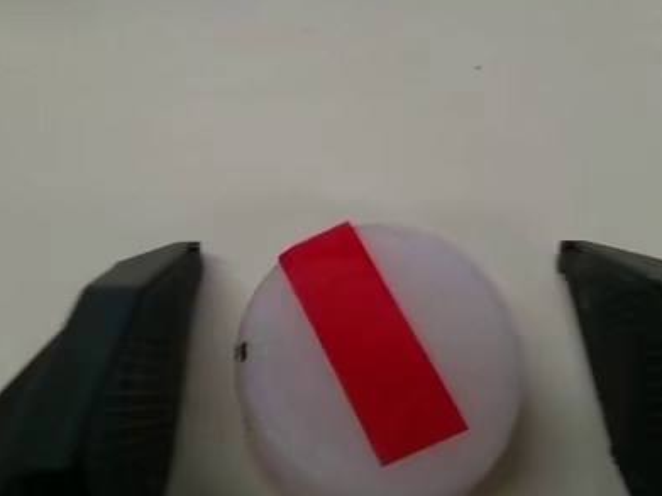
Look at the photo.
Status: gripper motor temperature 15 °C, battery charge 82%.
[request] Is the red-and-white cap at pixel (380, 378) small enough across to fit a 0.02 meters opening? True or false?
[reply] false
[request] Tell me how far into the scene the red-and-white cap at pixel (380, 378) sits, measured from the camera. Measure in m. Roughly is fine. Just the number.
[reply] 0.08
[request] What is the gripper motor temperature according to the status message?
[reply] The gripper motor temperature is 15 °C.
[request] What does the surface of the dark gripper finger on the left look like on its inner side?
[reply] It has a ribbed texture with fine horizontal lines.
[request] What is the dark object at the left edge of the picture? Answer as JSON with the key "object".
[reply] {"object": "gripper finger"}
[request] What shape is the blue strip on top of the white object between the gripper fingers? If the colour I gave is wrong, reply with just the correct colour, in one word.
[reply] Red
